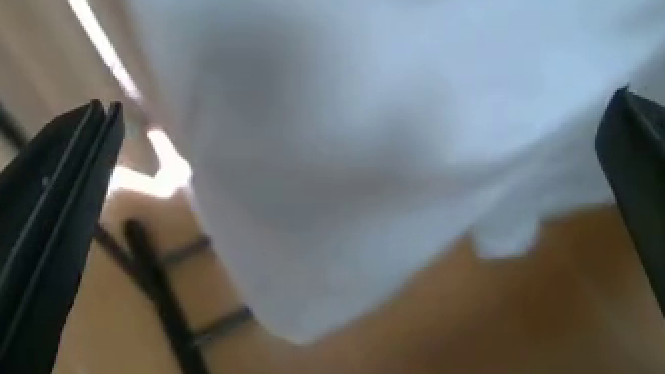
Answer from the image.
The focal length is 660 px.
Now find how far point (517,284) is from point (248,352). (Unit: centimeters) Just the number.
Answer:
45.2
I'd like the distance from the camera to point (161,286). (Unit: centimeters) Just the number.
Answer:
114.2
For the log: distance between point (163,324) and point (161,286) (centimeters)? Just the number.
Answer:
6.7
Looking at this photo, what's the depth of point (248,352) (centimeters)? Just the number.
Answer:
107.9
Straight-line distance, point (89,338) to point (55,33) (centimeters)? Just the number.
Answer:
53.5
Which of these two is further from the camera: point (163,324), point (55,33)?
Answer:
point (163,324)
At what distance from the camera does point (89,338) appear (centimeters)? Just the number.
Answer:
114.4
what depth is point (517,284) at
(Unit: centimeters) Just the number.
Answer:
109.7
